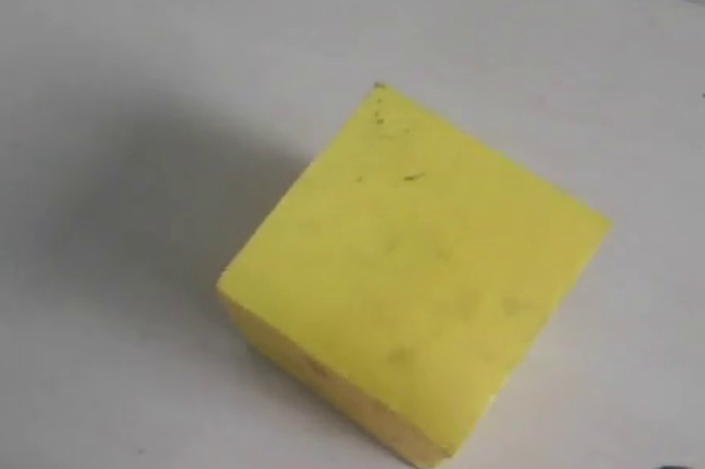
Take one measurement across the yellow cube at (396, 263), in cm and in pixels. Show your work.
Real span ≈ 5.7 cm
Endpoints: (290, 190), (524, 352)
Span in pixels = √((524 - 290)² + (352 - 190)²) = 285 px
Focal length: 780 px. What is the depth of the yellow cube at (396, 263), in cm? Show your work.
Depth = focal length × real span / span in pixels = 780 × 5.7 / 285 = 15.6 cm
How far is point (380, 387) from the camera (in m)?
0.149
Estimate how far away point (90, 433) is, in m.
0.210
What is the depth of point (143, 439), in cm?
20.9
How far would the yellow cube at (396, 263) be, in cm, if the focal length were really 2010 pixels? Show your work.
Depth = focal length × real span / span in pixels = 2010 × 5.7 / 285 = 40.2 cm
